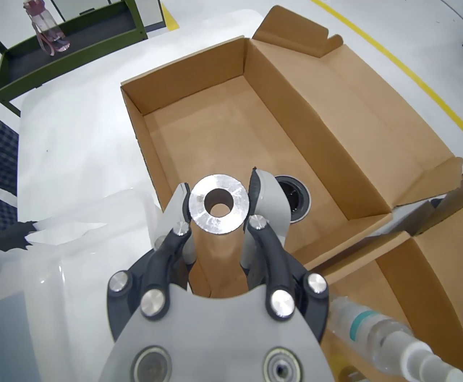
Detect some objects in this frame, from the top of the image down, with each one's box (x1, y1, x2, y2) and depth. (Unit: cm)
- brown cardboard box: [122, 6, 462, 294], 23.8 cm
- black round part: [275, 175, 311, 223], 17.7 cm

